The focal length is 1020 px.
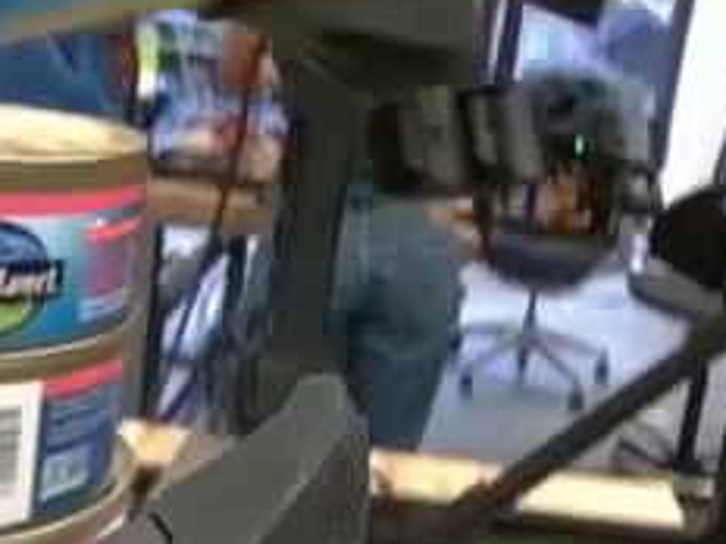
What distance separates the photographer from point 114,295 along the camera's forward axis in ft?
0.77

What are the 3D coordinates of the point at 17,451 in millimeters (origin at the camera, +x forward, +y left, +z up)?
(224, 72, -38)

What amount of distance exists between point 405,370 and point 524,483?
108.5cm

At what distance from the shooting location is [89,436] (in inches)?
9.50

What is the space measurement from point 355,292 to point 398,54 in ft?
4.86

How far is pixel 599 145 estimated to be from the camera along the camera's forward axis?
244.9cm

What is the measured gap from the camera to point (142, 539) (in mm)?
73

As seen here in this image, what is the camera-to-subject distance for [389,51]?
0.30 meters

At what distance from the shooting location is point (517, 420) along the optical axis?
331.8 centimetres

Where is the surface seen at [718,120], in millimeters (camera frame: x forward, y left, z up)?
(4231, -1541, 657)

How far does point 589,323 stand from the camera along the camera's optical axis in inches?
147.34

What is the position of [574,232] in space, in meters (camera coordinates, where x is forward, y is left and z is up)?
(2.588, -0.552, 0.101)

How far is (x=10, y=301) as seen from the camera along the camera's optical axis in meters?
0.21

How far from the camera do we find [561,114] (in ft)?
8.62

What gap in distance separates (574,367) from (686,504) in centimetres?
290.0
